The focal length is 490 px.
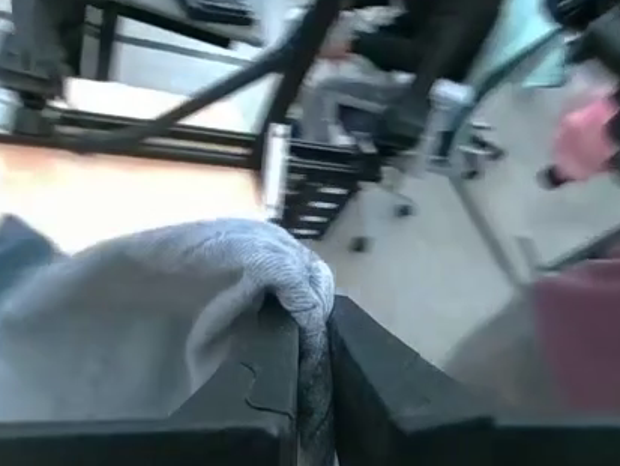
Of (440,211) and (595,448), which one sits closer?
(595,448)

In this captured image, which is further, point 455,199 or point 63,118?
point 455,199

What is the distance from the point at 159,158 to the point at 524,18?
1381mm

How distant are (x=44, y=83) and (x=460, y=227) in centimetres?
230.7

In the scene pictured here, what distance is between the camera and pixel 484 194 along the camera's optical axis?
2926mm

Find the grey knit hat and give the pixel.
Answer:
[147,325]

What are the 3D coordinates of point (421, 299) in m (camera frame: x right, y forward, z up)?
(0.469, 2.153, -0.286)

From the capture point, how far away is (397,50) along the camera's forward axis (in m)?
1.568

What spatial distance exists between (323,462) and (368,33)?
168.5cm

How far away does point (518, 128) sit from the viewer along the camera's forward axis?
12.187 ft

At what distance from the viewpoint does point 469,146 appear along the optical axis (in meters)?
3.126

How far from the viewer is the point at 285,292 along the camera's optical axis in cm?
9.7

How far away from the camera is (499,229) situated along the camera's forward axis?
2.763m

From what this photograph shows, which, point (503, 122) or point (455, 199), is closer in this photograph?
point (455, 199)

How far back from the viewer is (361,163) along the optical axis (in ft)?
3.149

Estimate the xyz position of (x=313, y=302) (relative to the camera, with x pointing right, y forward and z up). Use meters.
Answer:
(0.000, 0.096, -0.014)

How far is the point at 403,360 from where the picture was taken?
0.075 meters

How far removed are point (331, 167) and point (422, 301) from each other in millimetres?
1367
